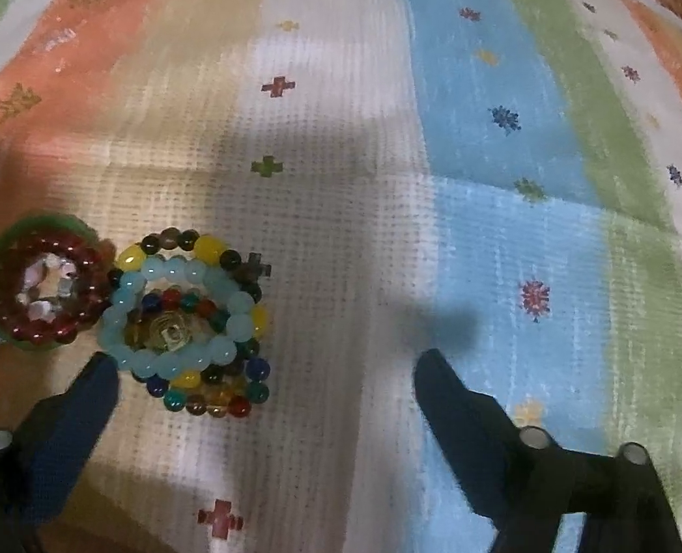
Question: what is distance of the spot at (569, 94) to the camera
A. 24.8 cm B. 13.0 cm
Answer: A. 24.8 cm

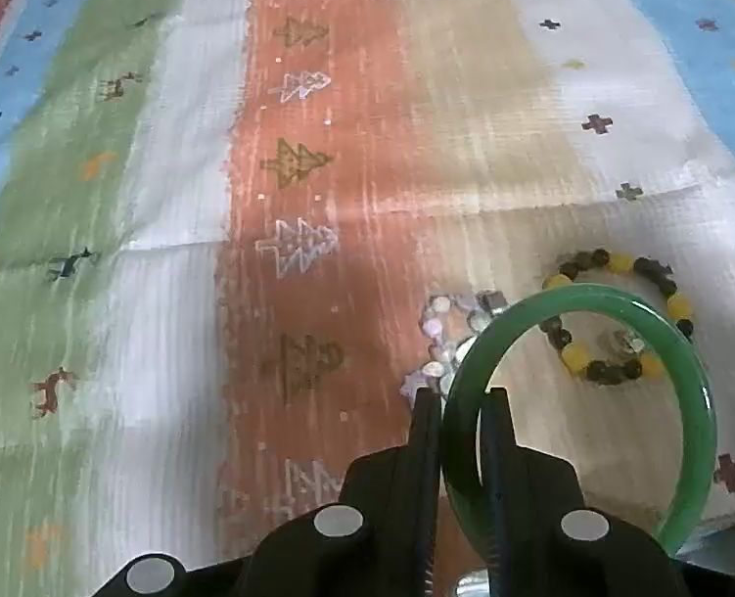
Question: what is distance of the spot at (631, 372) to the camera
A. 26.9 cm B. 58.8 cm
Answer: A. 26.9 cm

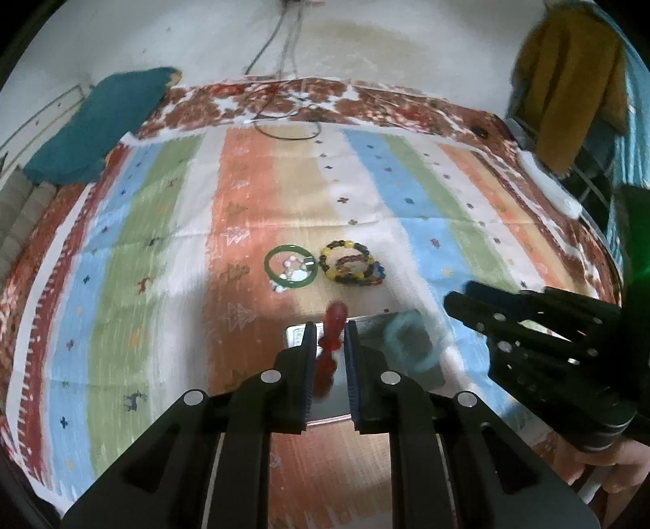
Question: what is distance of the spot at (429, 178) to the camera
A. 228.1 cm B. 56.4 cm C. 113.4 cm D. 458.9 cm
Answer: B. 56.4 cm

